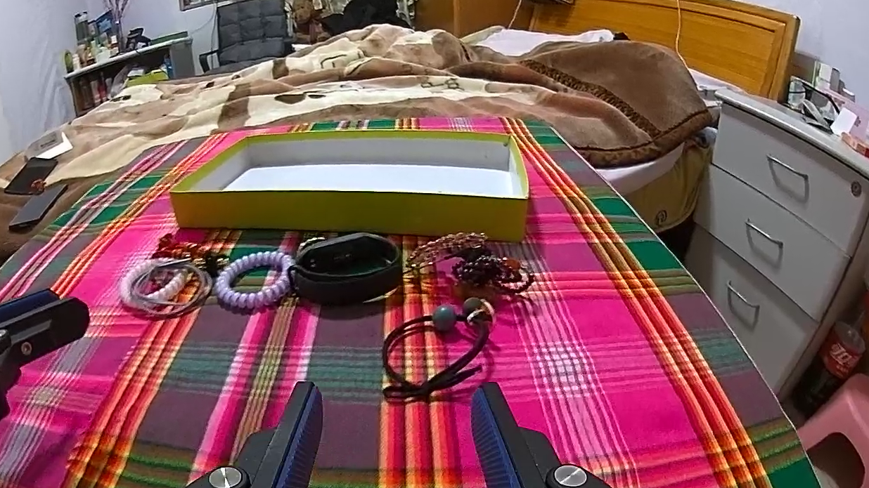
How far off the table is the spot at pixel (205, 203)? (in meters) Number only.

0.023

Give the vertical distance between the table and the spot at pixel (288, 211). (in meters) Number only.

0.015

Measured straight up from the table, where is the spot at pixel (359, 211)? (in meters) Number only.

0.017

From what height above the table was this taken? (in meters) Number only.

0.151

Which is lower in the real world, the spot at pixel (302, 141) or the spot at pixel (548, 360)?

spot at pixel (548, 360)

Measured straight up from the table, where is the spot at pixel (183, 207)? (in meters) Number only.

0.019

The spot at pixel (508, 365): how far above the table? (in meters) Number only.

0.000

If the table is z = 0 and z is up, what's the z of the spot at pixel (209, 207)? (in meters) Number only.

0.019

